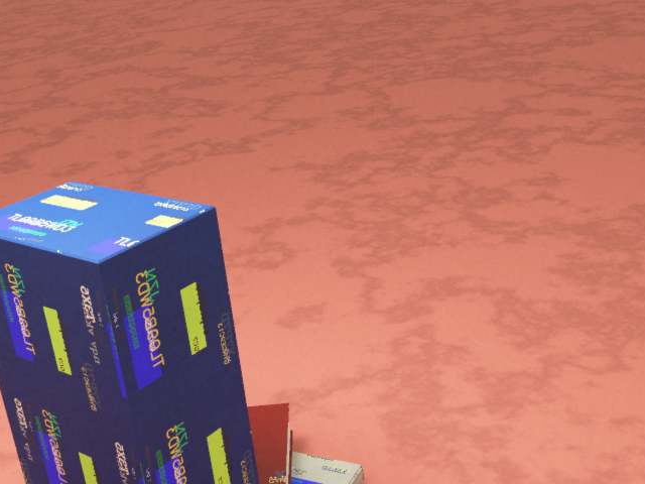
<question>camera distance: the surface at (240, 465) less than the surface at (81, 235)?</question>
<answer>no</answer>
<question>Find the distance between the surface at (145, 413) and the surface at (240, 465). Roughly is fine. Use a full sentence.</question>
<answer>The surface at (145, 413) and the surface at (240, 465) sit about 0.07 metres from each other.</answer>
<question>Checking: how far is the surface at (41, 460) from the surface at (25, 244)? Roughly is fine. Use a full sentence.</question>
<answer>The surface at (41, 460) and the surface at (25, 244) are 0.12 metres apart.</answer>
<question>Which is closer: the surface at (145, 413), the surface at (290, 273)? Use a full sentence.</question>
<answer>The surface at (145, 413) and the surface at (290, 273) differ in depth, and the closer of them is the surface at (145, 413).</answer>
